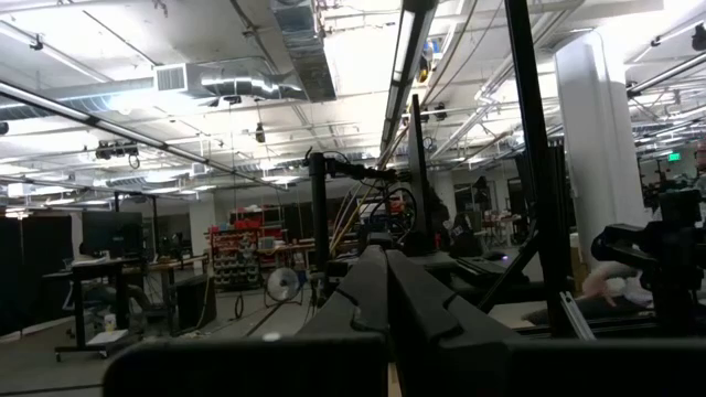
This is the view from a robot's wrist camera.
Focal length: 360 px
Is the spot at (468, 142) more in the foreground than the spot at (188, 56)? -> no
Is the spot at (106, 31) at less than 5 metres from the camera? -> yes
Could you work out the distance between the spot at (468, 142) and the spot at (295, 140) in m? Digits only. -> 2.27
quick check: the spot at (1, 193) or the spot at (196, 31) closer to cam? -> spot at (196, 31)
